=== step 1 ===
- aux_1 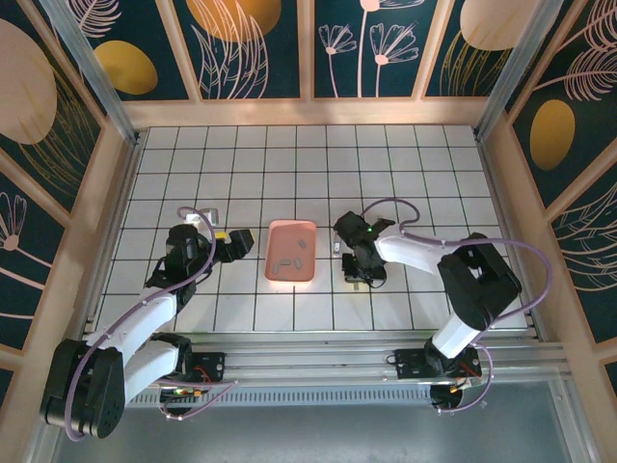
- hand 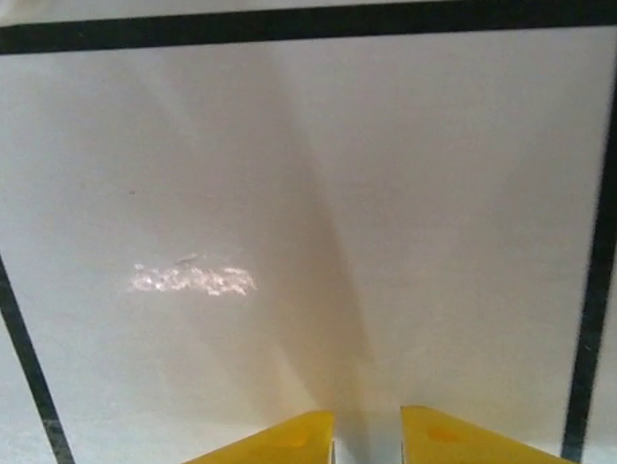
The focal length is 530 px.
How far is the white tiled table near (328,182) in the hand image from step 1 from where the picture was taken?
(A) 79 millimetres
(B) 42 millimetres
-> (A) 79 millimetres
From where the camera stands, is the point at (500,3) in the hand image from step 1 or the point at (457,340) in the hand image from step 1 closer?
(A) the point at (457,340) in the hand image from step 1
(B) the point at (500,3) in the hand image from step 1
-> (B) the point at (500,3) in the hand image from step 1
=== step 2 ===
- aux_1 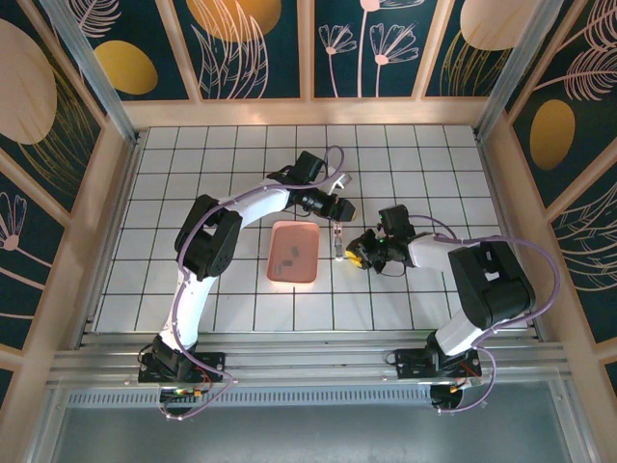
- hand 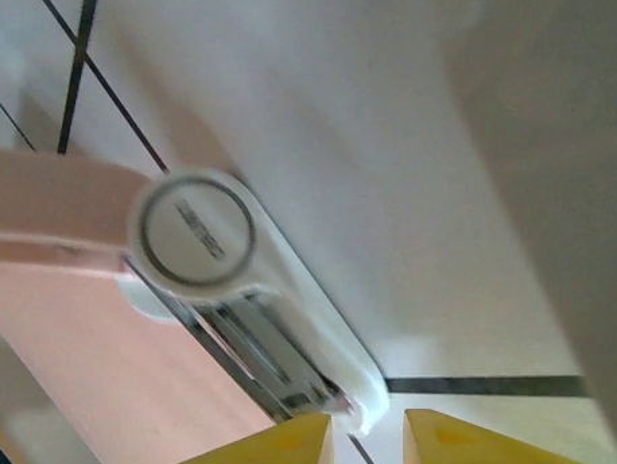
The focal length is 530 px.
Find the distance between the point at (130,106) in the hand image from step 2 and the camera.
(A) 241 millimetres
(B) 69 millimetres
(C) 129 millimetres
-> (C) 129 millimetres
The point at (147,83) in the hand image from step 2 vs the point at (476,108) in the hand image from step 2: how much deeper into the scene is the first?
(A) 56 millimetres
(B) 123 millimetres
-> (A) 56 millimetres
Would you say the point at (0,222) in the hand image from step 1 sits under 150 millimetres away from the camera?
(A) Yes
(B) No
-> (A) Yes
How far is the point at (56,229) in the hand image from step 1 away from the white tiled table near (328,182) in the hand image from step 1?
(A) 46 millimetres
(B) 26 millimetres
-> (A) 46 millimetres
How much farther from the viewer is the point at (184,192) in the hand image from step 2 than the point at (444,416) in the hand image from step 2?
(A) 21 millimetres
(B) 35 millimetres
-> (A) 21 millimetres
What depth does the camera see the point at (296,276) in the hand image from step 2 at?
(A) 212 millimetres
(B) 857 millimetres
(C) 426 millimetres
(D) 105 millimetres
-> (D) 105 millimetres
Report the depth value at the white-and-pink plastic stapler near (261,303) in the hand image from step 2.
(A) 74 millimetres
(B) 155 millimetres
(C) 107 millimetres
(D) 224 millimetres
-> (C) 107 millimetres
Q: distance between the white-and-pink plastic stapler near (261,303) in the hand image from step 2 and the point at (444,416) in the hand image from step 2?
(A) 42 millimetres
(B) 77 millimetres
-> (A) 42 millimetres
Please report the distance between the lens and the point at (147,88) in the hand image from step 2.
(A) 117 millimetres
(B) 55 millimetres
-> (A) 117 millimetres
